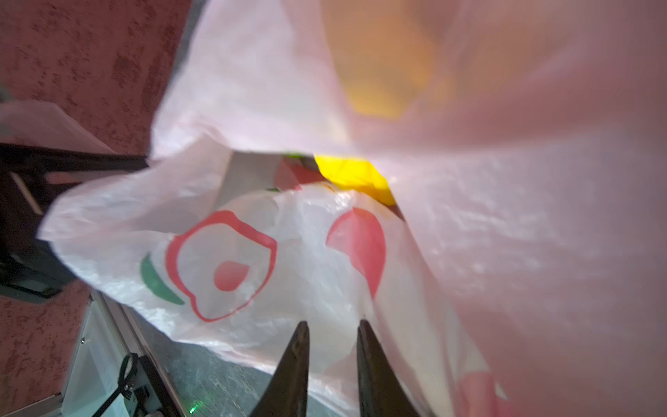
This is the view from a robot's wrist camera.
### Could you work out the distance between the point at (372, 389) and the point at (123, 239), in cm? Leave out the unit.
11.9

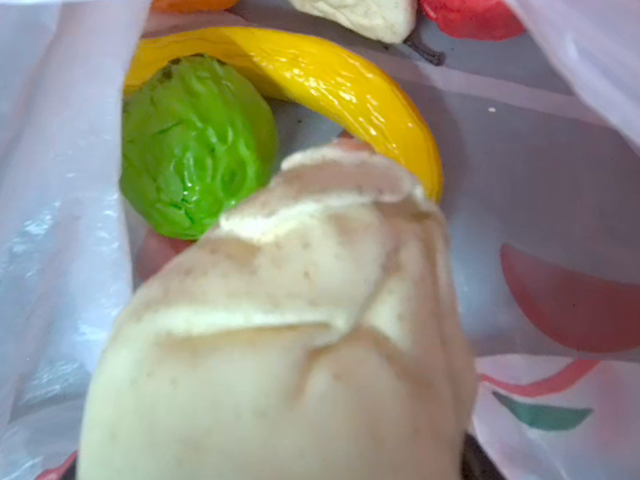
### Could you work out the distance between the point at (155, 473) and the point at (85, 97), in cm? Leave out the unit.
11.6

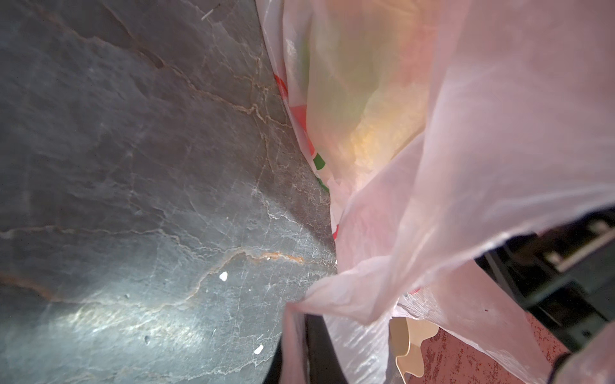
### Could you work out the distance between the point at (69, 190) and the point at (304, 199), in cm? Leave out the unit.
14.6

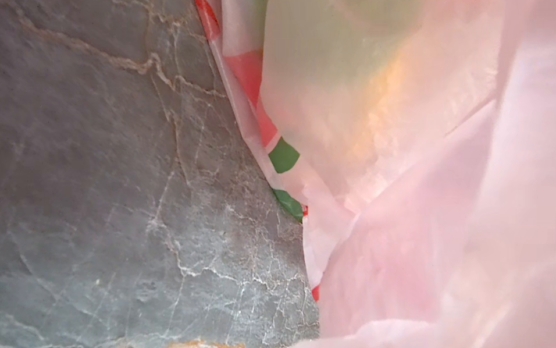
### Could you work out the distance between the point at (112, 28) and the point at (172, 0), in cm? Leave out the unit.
2.6

